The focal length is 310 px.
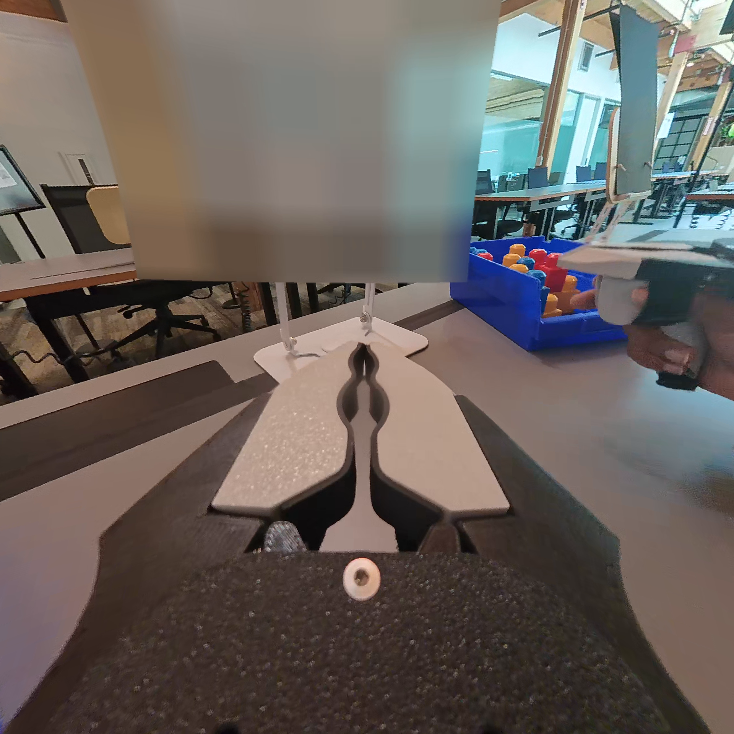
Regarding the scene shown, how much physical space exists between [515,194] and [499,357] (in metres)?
3.385

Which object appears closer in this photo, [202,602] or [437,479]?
[202,602]

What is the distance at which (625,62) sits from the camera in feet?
2.763

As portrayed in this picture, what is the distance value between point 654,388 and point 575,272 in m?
0.294

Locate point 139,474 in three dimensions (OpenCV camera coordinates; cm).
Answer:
(-20.1, 9.6, 27.3)

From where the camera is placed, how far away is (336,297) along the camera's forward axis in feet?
9.746

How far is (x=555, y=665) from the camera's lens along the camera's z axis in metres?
0.041

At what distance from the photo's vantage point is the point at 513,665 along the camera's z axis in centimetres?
4.1

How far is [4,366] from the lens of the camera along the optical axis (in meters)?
1.350

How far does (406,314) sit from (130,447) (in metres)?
0.448

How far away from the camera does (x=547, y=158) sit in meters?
4.622

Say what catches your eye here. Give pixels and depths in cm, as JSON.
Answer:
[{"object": "blue bin", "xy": [512, 306], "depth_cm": 43.6}, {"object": "grey table", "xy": [516, 417], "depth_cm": 31.3}]

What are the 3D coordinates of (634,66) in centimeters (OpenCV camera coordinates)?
(76.0, -85.3, 87.3)

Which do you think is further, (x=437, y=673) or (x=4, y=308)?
(x=4, y=308)

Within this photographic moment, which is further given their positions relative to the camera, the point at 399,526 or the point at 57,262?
the point at 57,262

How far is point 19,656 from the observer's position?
16.7cm

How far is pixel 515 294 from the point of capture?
420 mm

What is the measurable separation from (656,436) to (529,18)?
762.6 cm
